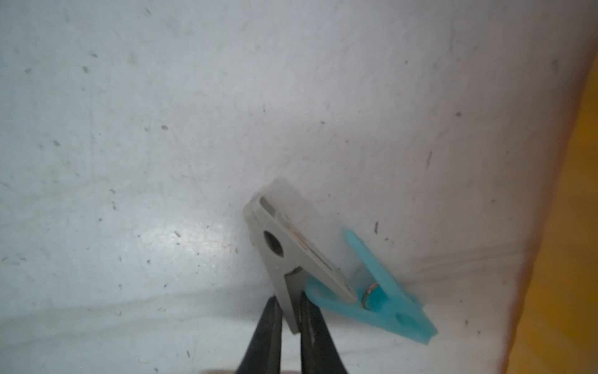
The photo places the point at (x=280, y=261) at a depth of 82 millimeters.
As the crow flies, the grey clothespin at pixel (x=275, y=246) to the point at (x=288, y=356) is 58 millimeters.
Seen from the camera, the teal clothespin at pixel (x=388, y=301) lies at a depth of 89 millimeters.
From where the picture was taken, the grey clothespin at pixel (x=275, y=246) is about 83 millimeters away.
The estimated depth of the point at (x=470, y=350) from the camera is 101 millimeters.
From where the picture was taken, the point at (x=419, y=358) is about 102 millimeters away.
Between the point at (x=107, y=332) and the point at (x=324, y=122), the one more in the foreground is the point at (x=324, y=122).
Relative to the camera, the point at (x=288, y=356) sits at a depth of 102 millimeters.
